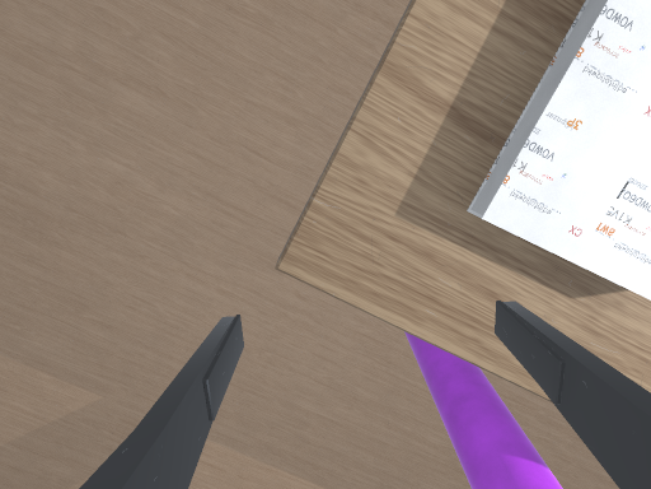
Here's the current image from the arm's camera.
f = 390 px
Between the spot at (10,80) and the spot at (476,248), which is further from where the shot was taken? Answer: The spot at (10,80)
what is distance between the spot at (10,80) and the spot at (271,218)
Round it. Answer: 75 centimeters
What is the depth value of the spot at (271,218)? Round it. Answer: 111 centimeters
How far is the spot at (106,240) from me, looking through this camera? Round it. Answer: 112 centimeters
Find the distance between the spot at (349,447) and the camera. Round it. Answer: 131 centimeters
Tell me the distance from the viewpoint to the spot at (352,436). Round it. Answer: 130 centimeters
what is distance of the spot at (296,429) to the camera
Round it. Answer: 129 centimeters
